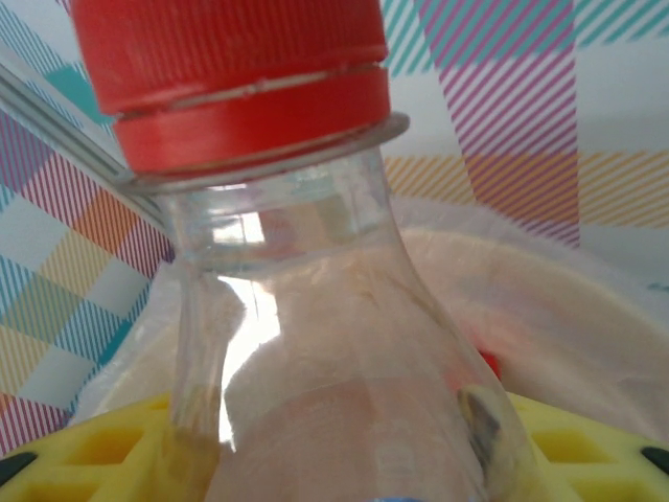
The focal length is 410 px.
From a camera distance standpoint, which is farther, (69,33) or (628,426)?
(69,33)

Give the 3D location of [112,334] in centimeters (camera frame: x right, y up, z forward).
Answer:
(-39.9, -15.0, 74.9)

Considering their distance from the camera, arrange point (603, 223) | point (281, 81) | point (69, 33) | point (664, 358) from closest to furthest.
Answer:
point (281, 81), point (664, 358), point (603, 223), point (69, 33)

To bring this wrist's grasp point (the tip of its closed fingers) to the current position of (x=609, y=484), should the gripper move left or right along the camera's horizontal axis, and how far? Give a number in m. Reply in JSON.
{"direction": "right", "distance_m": 0.037}

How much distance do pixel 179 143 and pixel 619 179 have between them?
34.9cm

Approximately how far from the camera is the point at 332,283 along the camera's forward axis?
77 mm

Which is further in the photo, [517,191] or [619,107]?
[517,191]

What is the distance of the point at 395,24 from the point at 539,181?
0.578ft

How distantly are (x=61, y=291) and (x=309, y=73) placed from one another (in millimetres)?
757

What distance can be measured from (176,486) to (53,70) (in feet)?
2.01

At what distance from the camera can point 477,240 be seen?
147mm

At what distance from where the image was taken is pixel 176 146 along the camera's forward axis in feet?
0.21

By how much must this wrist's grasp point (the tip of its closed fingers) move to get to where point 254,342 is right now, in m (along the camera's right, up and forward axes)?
(-0.015, 0.019, -0.018)

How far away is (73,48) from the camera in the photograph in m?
0.46

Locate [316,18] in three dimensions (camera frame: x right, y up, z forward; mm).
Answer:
(-2, 35, 60)

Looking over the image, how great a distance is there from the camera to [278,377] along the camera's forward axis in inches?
2.88

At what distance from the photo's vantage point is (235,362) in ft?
0.24

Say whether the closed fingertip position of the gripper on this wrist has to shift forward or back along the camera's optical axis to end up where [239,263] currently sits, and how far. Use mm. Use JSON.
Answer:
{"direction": "back", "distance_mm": 18}

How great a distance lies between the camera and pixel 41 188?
2.075 feet

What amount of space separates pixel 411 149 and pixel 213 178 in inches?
13.21

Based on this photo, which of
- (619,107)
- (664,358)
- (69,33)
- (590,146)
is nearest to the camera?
(664,358)

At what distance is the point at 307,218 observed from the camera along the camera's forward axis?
0.237ft

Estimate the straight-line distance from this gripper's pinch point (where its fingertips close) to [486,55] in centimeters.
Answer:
26.3

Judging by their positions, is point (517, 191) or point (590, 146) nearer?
point (590, 146)

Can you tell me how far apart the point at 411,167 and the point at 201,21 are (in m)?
0.36

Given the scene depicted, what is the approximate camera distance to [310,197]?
70 millimetres

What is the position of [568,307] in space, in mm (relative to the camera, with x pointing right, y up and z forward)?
(76, -18, 130)
